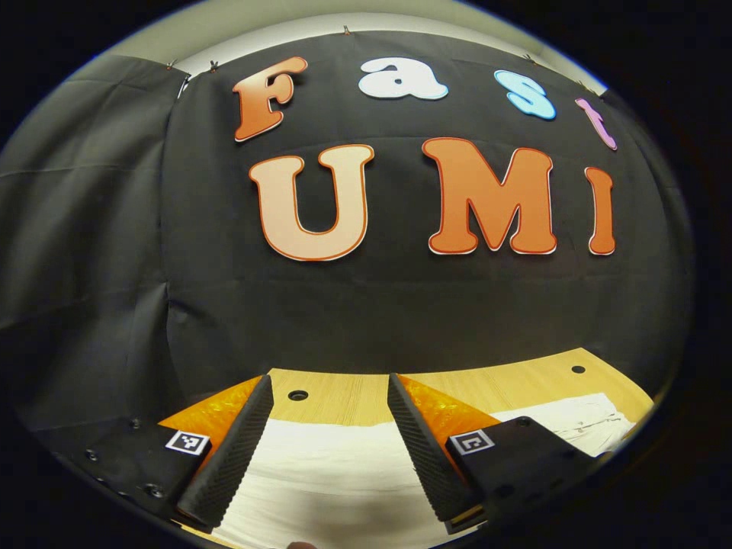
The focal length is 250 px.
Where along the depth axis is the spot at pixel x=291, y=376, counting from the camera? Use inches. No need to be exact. 25 in
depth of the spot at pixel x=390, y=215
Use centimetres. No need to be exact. 54 cm
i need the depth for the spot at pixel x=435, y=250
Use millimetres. 546 mm
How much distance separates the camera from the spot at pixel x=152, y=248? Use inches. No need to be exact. 19 in
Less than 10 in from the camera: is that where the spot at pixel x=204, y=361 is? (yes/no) No
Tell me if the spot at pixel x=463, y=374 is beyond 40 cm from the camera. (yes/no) Yes
